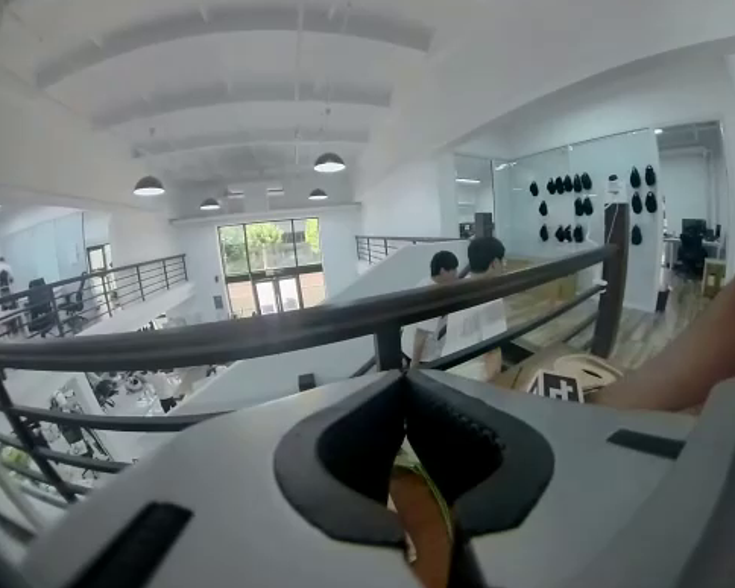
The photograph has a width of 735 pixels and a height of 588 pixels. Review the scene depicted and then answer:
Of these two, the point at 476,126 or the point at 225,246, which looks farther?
the point at 225,246

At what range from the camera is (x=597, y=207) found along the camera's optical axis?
2.064 m

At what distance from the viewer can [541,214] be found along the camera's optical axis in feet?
9.678

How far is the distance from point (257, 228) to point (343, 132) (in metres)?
3.456

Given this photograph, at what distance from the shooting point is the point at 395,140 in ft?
11.460

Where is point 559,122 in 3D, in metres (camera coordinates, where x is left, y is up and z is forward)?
(-2.546, 2.263, 1.903)

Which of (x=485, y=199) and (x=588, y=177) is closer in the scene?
(x=588, y=177)

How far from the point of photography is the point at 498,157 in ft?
9.878

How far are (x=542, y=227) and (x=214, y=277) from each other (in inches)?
319.55

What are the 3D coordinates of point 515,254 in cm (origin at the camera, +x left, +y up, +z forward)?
(-272.1, 67.6, 365.7)

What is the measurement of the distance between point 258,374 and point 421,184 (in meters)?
3.363

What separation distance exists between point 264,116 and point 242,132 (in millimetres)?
791

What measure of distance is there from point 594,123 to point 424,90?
93.45 inches

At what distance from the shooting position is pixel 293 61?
7.391ft

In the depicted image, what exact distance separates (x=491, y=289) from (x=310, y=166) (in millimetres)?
6256

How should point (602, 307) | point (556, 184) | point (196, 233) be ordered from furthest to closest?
point (196, 233) > point (556, 184) > point (602, 307)

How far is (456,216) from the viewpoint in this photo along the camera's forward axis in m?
3.167

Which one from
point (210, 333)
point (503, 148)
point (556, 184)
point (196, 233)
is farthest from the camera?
point (196, 233)

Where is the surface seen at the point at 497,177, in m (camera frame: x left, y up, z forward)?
(-2.260, 2.031, 3.292)

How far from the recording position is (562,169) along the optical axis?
236.5cm

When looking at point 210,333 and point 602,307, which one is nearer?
point 210,333

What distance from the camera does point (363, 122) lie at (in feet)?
13.530

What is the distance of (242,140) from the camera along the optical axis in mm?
3925
